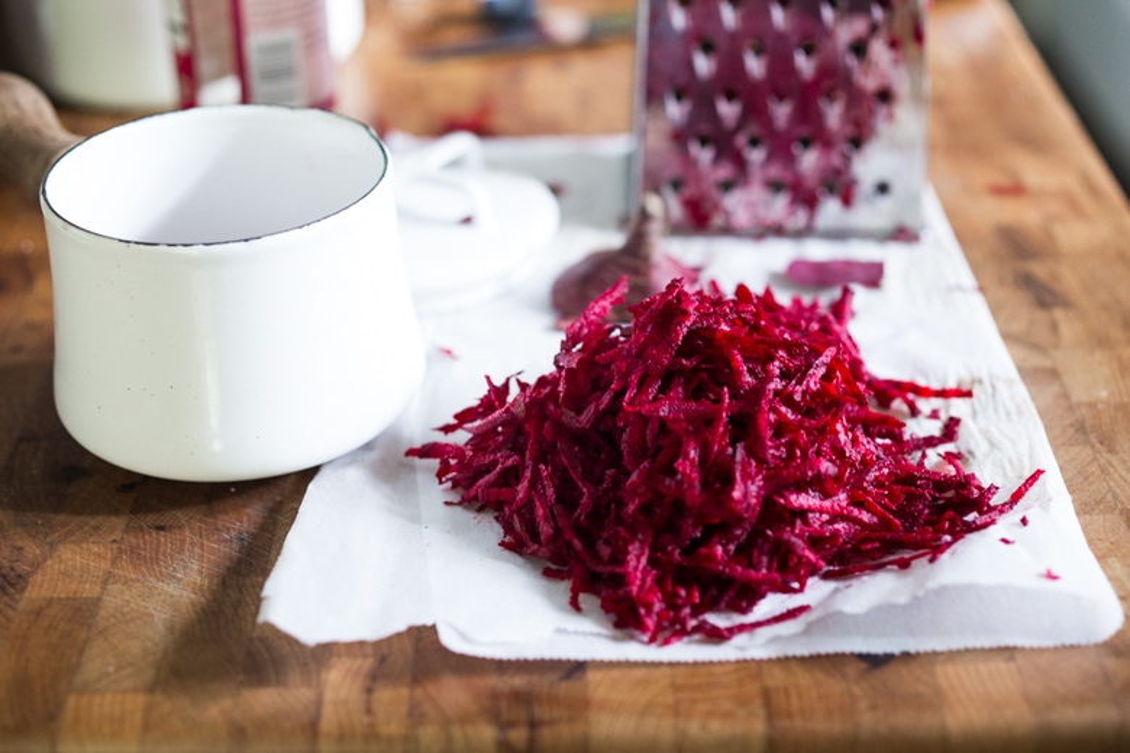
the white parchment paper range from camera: 63 cm.
